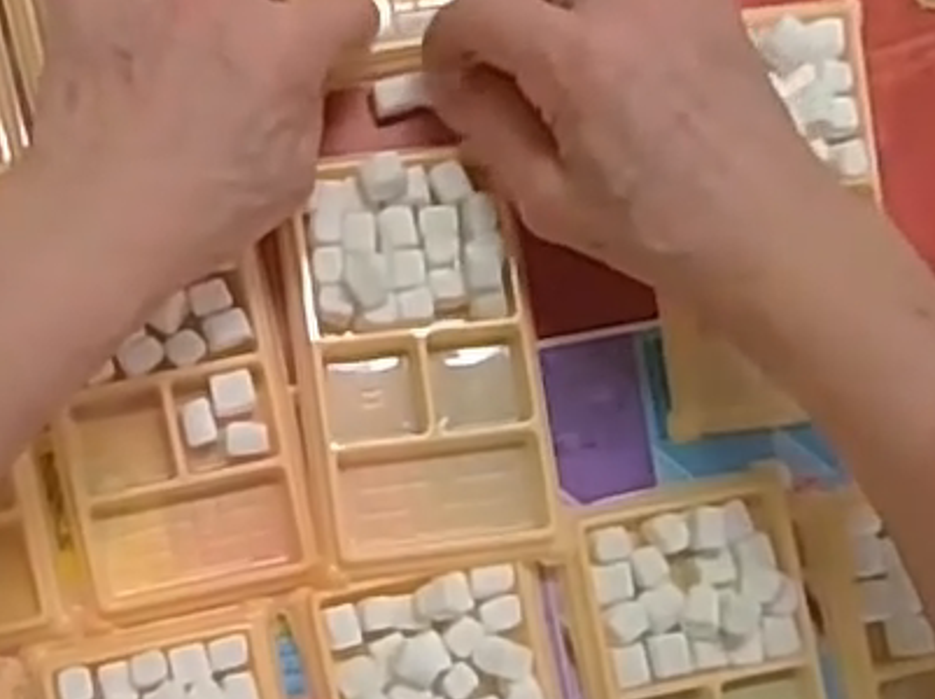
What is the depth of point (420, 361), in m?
0.427
